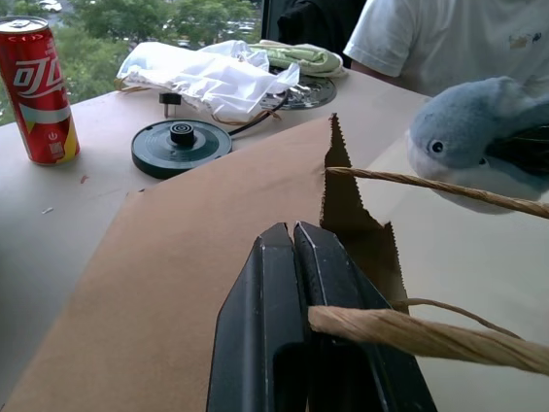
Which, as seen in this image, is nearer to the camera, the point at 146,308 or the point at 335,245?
the point at 335,245

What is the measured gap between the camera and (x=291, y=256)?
0.073 metres

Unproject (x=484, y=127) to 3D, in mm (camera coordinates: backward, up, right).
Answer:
(-214, 43, 115)

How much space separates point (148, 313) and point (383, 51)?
0.872 meters

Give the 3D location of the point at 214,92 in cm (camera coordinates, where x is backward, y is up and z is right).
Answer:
(-52.6, 15.4, -8.2)

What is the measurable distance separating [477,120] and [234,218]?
152 millimetres

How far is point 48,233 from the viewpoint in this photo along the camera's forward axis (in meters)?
0.343

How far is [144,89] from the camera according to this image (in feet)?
1.923

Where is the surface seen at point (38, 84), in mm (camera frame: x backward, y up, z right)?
(-372, 121, -233)

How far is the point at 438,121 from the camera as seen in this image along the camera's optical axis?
0.737 ft

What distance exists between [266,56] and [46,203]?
44.0cm

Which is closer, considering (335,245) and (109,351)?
(335,245)

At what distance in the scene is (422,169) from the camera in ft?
0.772

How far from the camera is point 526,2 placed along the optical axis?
80.4cm

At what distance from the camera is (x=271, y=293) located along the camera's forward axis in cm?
6.4

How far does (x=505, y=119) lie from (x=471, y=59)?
2.510ft

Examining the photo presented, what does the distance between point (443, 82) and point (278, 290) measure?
96.1cm

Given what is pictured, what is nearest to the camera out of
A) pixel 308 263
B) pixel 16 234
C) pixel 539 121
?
pixel 308 263

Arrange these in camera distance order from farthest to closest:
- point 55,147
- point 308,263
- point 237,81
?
point 237,81 → point 55,147 → point 308,263

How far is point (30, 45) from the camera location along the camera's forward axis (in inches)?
13.99

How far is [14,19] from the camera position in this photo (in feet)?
1.230

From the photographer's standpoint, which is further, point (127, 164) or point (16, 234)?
point (127, 164)

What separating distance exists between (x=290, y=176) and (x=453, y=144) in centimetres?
12.2
